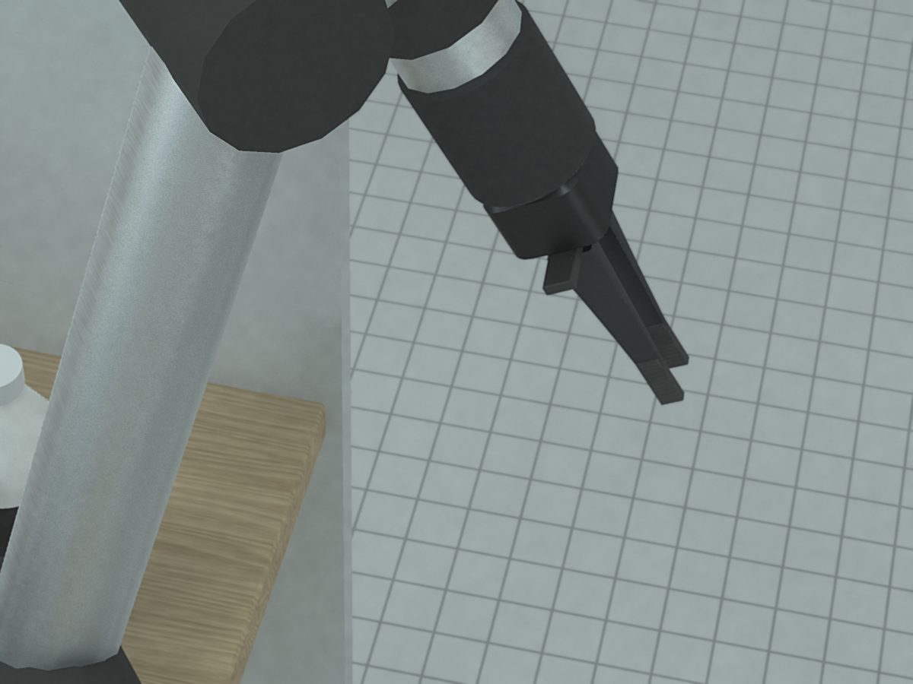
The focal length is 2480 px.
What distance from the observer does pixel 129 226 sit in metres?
0.963

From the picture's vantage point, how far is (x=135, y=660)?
1.285m

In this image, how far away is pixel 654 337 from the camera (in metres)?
1.226

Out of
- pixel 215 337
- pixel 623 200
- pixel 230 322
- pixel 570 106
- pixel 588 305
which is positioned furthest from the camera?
pixel 623 200

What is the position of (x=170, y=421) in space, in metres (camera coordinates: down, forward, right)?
(0.033, 1.020, -0.118)

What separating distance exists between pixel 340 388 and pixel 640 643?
36.99 inches

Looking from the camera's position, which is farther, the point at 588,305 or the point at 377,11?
the point at 588,305

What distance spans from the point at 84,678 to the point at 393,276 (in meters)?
1.519

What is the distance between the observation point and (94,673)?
3.612ft

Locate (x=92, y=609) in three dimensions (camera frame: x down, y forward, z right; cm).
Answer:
(11.7, 107.9, -15.8)

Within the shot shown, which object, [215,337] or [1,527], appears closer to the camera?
[215,337]

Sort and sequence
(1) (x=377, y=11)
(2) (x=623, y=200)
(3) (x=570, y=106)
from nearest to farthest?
(1) (x=377, y=11) → (3) (x=570, y=106) → (2) (x=623, y=200)

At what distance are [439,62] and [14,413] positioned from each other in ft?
0.966

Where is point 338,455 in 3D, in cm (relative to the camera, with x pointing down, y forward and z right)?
(6.6, 144.2, -6.9)

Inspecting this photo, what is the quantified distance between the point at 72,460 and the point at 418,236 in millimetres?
1620

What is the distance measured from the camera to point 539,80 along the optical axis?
3.555 ft

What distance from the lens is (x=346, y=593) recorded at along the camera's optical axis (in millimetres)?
1545

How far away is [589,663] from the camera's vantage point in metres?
2.258

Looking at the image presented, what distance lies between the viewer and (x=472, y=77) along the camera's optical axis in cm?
106.8

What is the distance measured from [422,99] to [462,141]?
0.027 metres

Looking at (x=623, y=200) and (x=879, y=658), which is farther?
(x=623, y=200)

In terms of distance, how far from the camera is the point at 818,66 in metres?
2.850

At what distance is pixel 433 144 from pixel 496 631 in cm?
67.0
